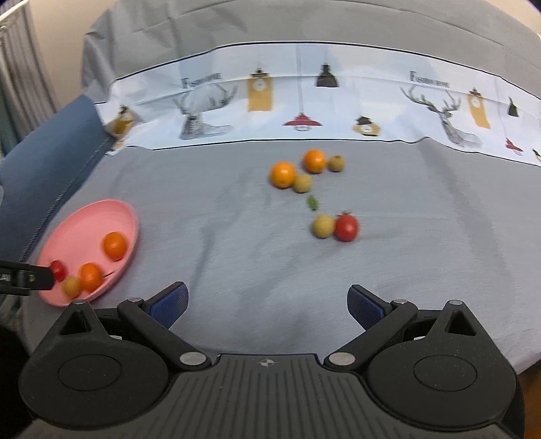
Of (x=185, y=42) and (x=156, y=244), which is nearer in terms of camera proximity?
(x=156, y=244)

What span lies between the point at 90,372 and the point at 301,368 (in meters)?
0.052

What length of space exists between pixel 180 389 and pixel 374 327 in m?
0.059

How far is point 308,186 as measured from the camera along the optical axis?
0.360 m

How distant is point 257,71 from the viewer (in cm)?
52.2

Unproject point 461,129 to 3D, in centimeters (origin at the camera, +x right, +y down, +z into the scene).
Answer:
(48.0, -24.0, 45.9)

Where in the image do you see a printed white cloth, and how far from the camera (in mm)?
(304,98), 549 mm

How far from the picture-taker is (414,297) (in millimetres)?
232

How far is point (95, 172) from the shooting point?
0.467 m

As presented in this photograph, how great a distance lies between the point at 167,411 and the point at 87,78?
84.0 centimetres

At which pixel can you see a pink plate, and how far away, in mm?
(84, 220), 350 mm

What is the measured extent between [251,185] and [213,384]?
353 mm

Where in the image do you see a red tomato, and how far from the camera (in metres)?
(346, 227), 0.289 metres

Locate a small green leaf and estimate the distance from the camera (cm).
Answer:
(312, 202), 34.8 cm

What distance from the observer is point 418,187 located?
348 millimetres

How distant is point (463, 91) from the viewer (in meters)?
0.473

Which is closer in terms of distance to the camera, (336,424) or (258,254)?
(336,424)

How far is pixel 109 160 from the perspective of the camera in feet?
1.610

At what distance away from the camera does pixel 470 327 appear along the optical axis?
0.203ft

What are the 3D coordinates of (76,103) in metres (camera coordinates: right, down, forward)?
(-0.505, -0.321, 0.461)

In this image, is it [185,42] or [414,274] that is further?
[185,42]
